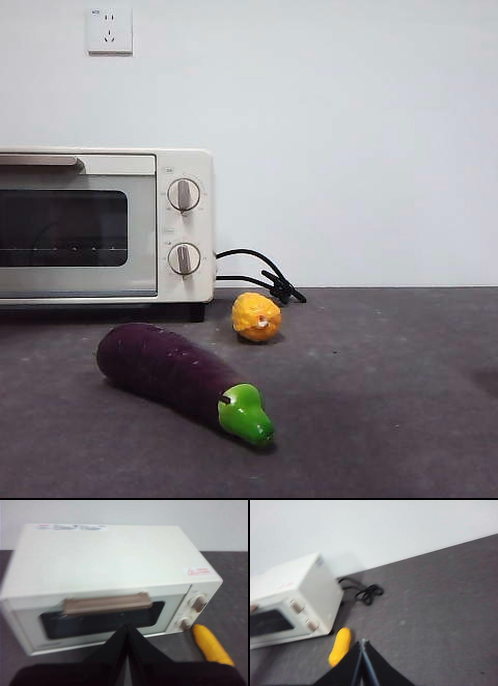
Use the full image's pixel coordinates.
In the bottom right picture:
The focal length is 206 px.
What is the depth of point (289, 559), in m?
0.909
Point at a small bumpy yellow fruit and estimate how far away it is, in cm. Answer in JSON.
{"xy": [340, 646], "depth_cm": 54.1}
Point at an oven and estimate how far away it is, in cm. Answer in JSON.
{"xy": [278, 600], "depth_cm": 54.1}
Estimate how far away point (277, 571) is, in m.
0.654
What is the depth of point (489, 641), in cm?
43.0
